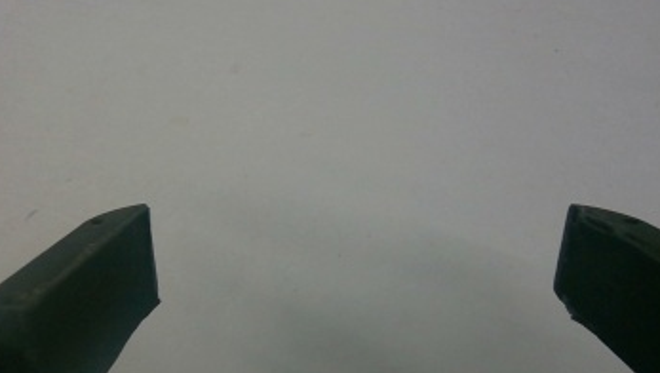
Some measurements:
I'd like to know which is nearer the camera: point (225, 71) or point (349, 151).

Comparing point (225, 71) and point (349, 151), the smaller distance from the camera belongs to point (349, 151).

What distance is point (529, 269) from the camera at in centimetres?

In camera coordinates, point (529, 269) has a depth of 15.3 cm.

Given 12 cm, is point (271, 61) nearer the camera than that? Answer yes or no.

No.

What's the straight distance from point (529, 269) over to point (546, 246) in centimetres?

Point (529, 269) and point (546, 246) sit about 1.3 cm from each other.

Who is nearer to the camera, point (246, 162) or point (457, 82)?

Looking at point (246, 162) and point (457, 82), what sits nearer the lens is point (246, 162).

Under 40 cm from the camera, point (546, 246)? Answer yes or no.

Yes.

